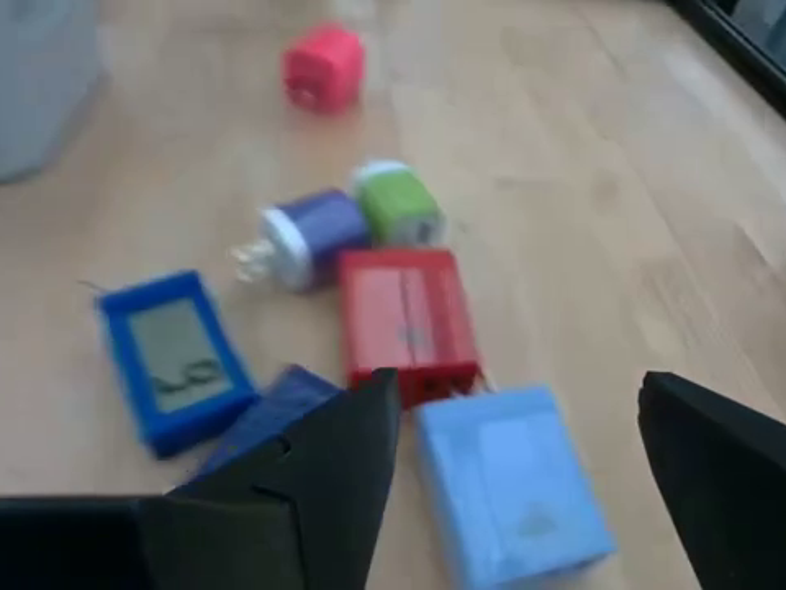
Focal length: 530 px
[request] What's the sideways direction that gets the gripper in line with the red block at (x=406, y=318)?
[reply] left
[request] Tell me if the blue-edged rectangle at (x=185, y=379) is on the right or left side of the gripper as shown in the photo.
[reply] left
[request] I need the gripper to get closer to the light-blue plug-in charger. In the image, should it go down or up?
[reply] down
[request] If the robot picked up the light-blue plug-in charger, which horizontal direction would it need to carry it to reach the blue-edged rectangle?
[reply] left
